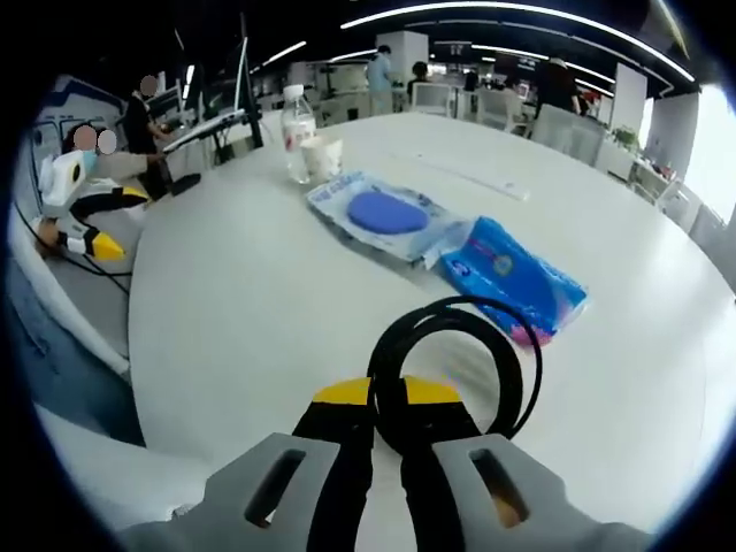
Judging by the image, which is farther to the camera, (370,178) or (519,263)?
(370,178)

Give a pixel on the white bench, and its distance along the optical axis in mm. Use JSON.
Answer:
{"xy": [230, 288], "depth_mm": 223}

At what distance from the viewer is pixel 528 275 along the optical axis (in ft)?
0.632

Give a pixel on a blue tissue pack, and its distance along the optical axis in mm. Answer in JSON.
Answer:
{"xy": [513, 276], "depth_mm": 201}

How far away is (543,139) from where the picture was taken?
1110 millimetres

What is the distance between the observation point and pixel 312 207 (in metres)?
0.333

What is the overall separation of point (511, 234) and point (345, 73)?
5.731 m

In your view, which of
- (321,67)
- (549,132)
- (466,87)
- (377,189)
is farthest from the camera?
(321,67)

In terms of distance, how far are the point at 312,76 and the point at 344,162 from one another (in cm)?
553.8

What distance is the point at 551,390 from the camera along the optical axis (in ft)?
0.446

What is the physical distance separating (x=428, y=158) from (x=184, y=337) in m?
0.518

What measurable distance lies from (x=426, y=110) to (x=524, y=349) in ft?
10.008

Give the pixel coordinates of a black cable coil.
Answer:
[457,370]

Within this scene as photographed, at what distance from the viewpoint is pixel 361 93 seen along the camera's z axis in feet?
12.687

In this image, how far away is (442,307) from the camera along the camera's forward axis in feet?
0.466

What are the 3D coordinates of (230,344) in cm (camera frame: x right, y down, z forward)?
(-13.3, 6.7, 17.5)

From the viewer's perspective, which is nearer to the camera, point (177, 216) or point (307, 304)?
point (307, 304)

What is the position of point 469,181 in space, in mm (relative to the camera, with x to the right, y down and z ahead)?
(153, -152, 389)

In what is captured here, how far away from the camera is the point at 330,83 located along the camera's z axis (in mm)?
4122

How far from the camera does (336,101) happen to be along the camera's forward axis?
414.0 cm
